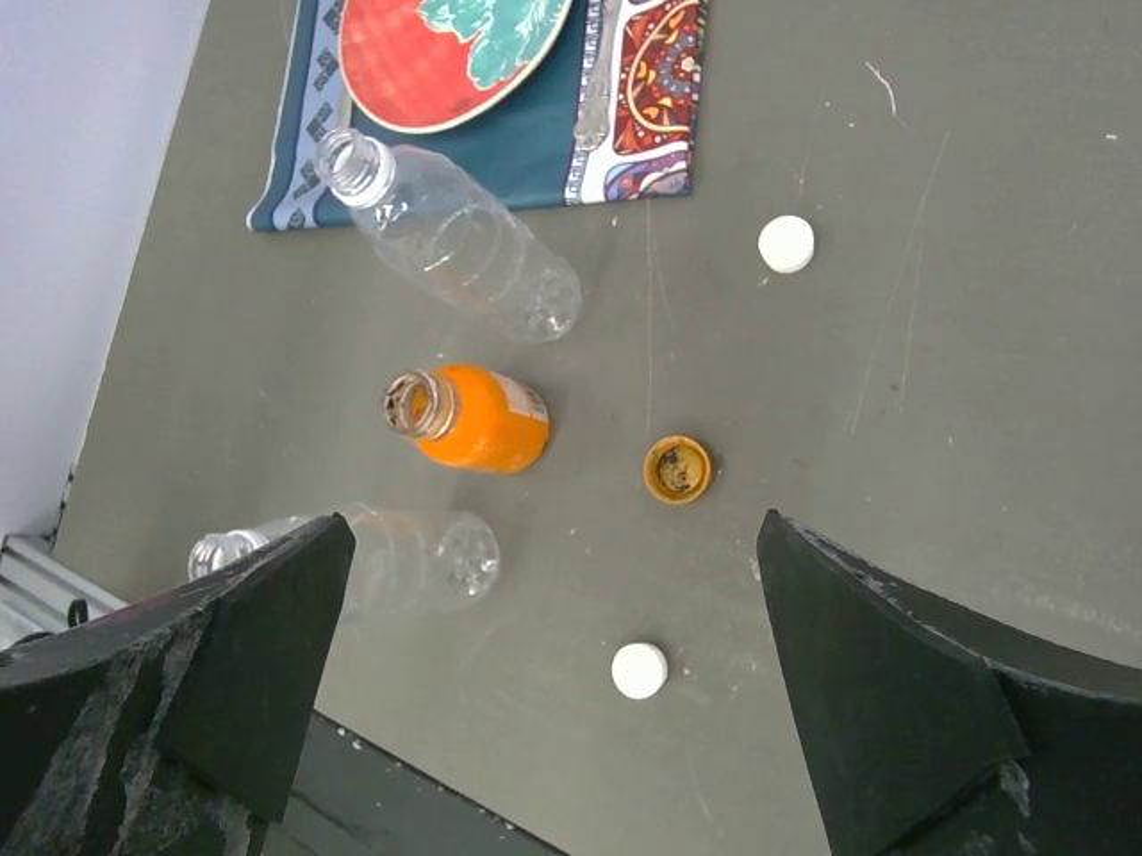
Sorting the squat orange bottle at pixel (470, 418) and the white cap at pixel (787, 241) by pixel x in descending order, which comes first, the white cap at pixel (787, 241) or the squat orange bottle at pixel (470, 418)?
the white cap

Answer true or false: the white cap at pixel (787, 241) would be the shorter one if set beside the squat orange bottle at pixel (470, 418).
true

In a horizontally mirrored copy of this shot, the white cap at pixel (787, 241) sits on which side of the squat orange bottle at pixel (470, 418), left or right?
left

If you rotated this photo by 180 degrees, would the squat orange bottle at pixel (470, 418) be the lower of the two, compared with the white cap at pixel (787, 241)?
no

